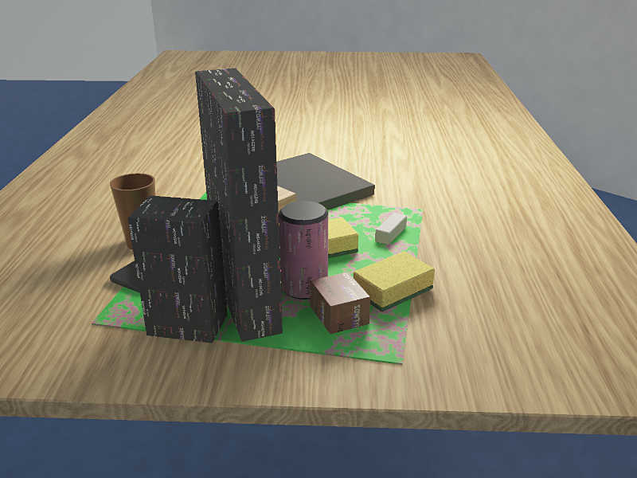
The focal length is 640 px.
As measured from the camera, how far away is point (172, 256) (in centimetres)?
73.6

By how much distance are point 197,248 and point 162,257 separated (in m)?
0.046

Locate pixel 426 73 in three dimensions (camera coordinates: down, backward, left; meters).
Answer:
(-0.512, -1.970, -0.334)

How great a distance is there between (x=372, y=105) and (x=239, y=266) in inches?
40.93

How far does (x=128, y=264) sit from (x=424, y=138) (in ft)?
2.559

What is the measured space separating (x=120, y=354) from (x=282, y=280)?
0.761 ft

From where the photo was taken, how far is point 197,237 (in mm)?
716

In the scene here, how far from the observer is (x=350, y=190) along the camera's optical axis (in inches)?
44.96

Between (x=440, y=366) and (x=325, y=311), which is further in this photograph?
(x=325, y=311)

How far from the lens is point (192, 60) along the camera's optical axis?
2123 mm

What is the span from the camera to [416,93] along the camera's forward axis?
1775mm

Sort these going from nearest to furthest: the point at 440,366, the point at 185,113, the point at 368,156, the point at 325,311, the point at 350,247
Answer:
the point at 440,366
the point at 325,311
the point at 350,247
the point at 368,156
the point at 185,113

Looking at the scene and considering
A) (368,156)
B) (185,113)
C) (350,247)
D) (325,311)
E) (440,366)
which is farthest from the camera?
(185,113)

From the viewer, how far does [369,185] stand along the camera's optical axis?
45.70 inches

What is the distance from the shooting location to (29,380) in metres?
0.732

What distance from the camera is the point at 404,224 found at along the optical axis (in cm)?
104.8

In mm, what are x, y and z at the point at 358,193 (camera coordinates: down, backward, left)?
(-83, -1147, -73)

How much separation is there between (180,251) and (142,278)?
2.64 inches

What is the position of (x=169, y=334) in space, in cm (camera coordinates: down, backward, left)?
(11.9, -79.2, 18.5)

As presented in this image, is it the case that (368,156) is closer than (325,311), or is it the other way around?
(325,311)

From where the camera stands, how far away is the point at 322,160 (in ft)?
4.160

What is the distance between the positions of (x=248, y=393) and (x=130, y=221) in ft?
0.774
